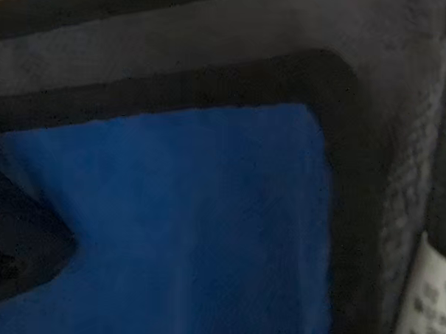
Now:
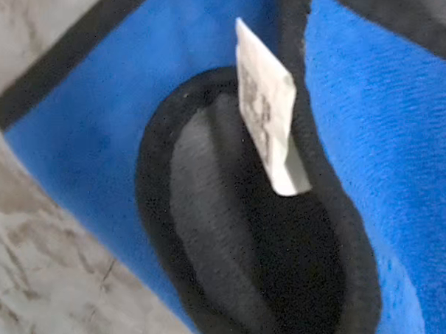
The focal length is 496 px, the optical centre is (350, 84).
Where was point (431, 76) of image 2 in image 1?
out of view
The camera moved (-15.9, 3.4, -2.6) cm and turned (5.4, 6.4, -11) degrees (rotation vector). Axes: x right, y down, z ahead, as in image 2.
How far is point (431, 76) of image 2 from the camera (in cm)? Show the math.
Same point in image 1: out of view, so can't triangulate
Depth ≈ 15.9 cm
